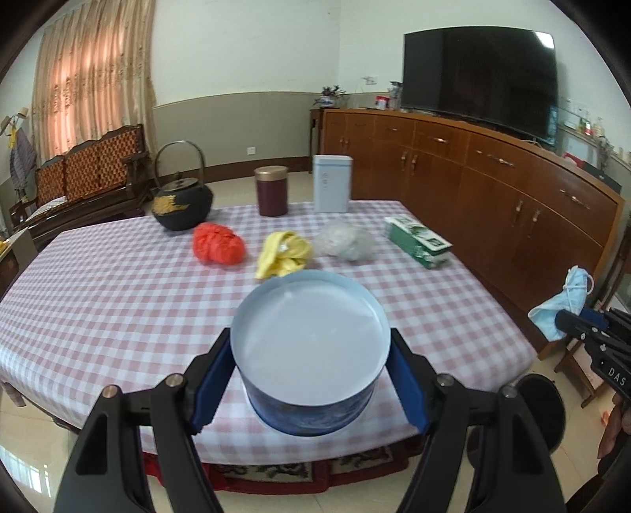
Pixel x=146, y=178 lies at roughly 1.86 m from the camera.
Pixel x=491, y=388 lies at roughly 0.19 m from the camera.
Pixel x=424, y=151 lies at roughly 1.09 m from the camera.
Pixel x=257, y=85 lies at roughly 1.94 m from the camera.
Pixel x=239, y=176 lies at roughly 2.46 m from the camera.
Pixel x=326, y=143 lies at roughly 2.04 m from the camera.
